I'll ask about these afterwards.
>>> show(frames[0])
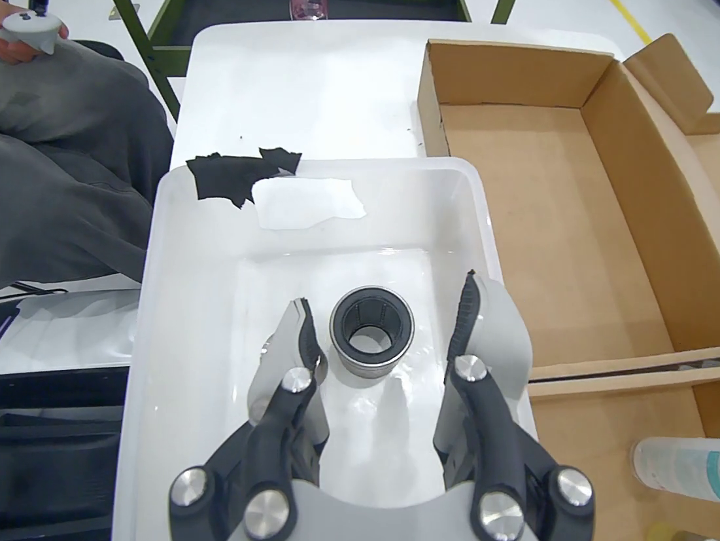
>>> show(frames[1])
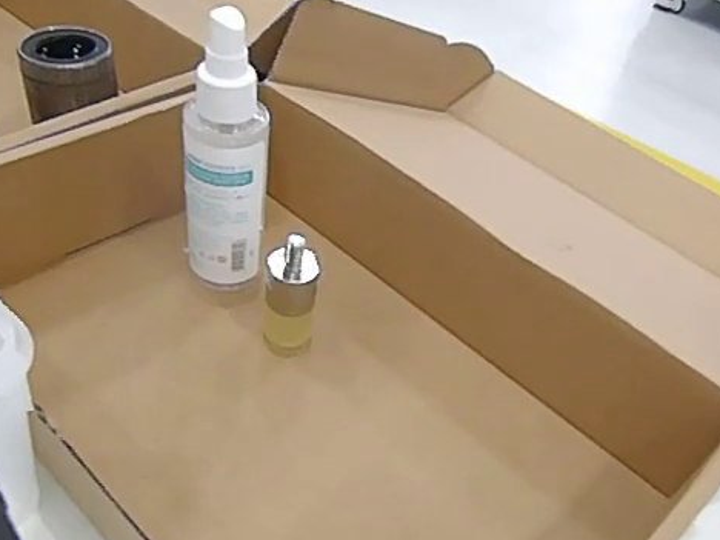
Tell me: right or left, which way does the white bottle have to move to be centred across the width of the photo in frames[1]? Right.
